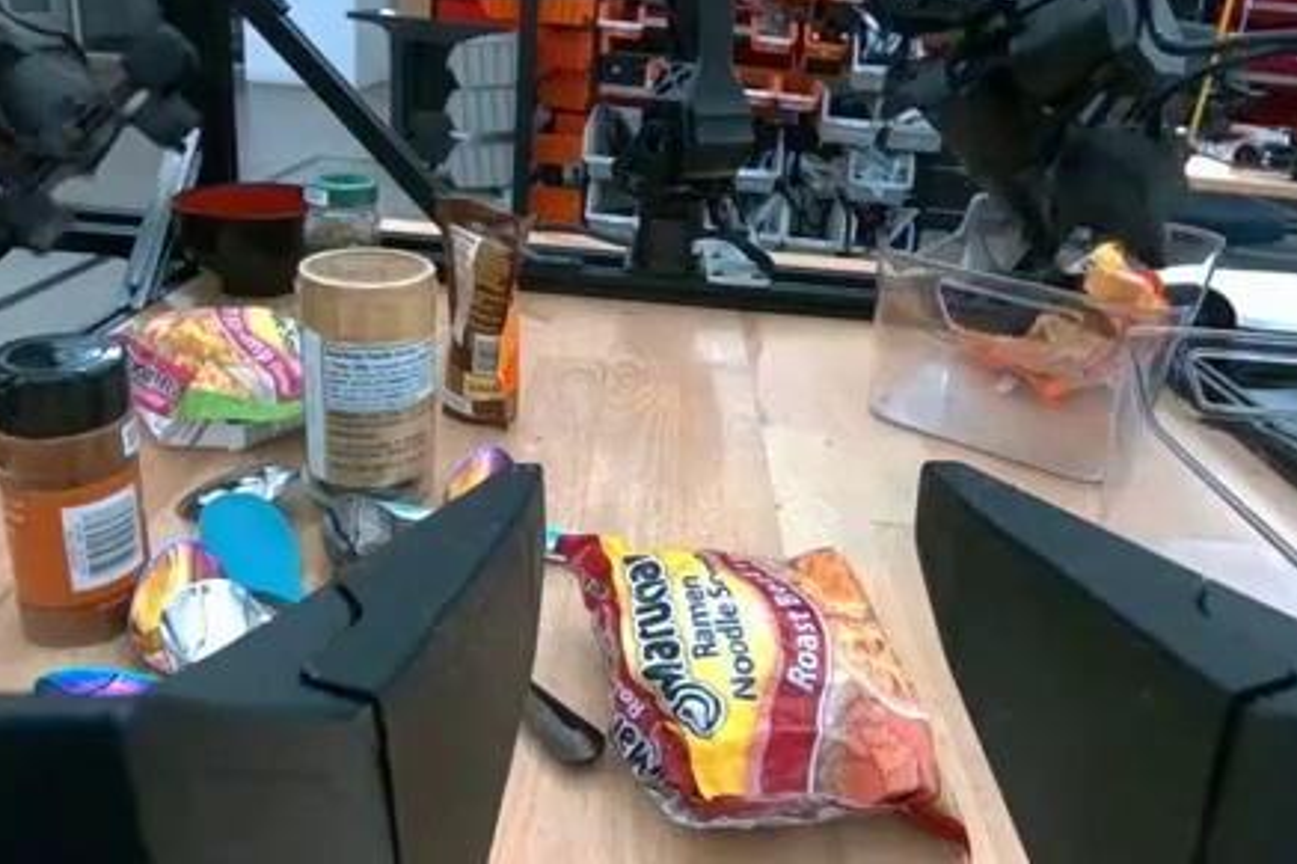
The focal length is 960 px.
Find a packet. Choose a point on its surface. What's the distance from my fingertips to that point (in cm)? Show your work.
Where the fingertips would meet: at (729, 502), depth ≈ 10.9 cm
Packet: at (485, 236), depth ≈ 49.7 cm
Forward = object depth − fingertip depth = 49.7 − 10.9 = 38.8 cm
Right of the fingertips ≈ -8.9 cm
Down from the fingertips ≈ -7.2 cm
Total distance = √(forward² + right² + down²) = √(38.8² + (-8.9)² + (-7.2)²) = 40.5 cm
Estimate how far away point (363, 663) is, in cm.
6.1
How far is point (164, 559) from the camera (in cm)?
35.4
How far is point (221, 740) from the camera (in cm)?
4.1
